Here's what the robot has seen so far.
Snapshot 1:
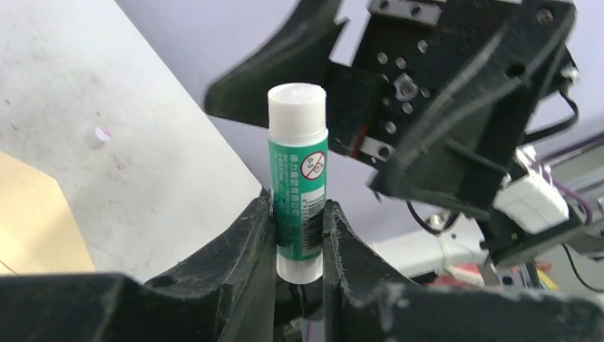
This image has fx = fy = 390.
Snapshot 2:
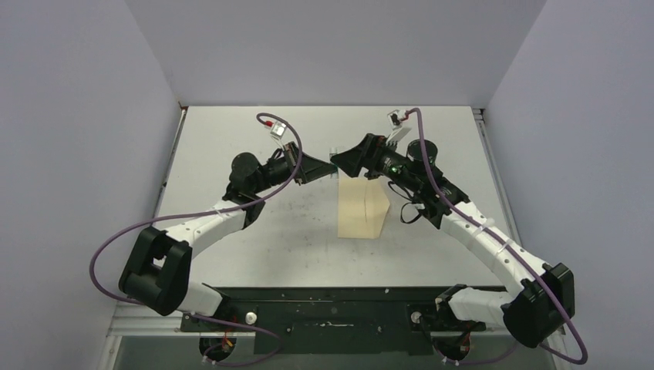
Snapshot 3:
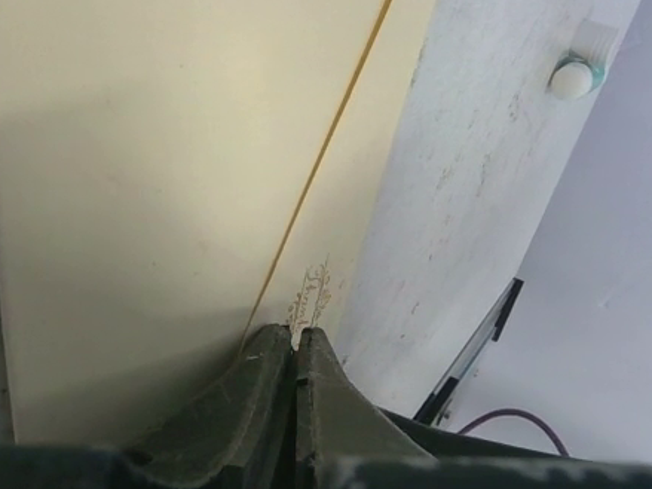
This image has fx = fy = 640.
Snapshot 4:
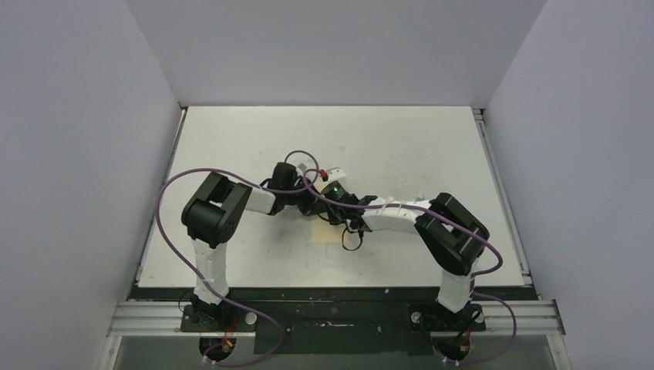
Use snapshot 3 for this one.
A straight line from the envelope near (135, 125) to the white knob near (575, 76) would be 30.3 centimetres long.
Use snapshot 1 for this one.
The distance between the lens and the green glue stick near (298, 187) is 12.6 centimetres.
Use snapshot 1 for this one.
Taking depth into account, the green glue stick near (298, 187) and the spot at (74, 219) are 33.5 centimetres apart.
